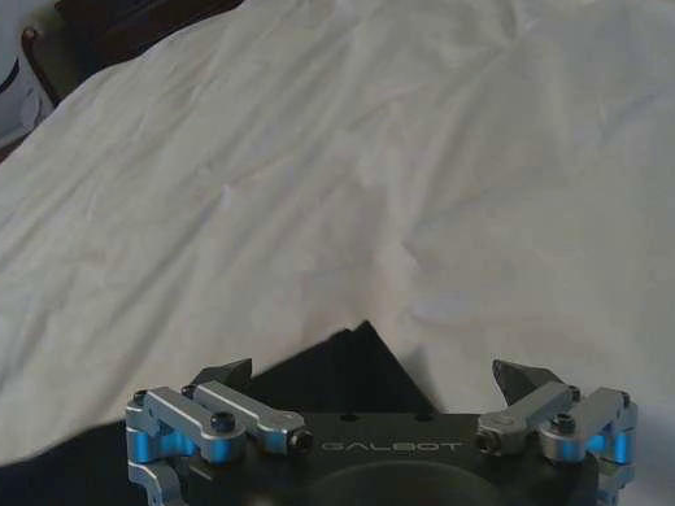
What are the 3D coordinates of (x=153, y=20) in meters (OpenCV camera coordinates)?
(-1.001, -1.271, 2.770)

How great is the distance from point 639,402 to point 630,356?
0.073ft

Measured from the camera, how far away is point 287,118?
23.20 inches

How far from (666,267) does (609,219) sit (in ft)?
0.15

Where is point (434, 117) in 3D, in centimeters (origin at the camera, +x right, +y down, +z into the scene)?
(8.1, -11.3, 42.2)

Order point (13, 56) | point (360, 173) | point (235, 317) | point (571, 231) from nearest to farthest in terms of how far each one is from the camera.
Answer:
point (571, 231), point (235, 317), point (360, 173), point (13, 56)

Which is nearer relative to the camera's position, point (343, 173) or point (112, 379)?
point (112, 379)

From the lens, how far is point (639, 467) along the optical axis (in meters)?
0.19

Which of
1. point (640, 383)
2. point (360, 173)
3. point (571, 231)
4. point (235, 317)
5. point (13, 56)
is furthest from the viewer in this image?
point (13, 56)

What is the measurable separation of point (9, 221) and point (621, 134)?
83.1 centimetres

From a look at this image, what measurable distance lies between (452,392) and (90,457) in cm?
22.9

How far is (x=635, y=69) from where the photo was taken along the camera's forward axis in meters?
0.35

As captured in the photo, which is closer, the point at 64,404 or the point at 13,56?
the point at 64,404

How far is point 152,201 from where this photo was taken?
569 mm

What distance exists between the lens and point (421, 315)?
0.962 feet

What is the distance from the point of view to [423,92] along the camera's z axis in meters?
0.47

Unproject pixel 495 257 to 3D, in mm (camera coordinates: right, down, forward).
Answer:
(92, 3, 294)

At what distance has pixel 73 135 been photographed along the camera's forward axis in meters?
1.09

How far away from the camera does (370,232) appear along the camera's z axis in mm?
366

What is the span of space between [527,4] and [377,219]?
1.194 feet

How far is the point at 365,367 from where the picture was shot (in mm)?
277

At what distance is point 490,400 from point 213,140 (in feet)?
1.62

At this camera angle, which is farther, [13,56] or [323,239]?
[13,56]
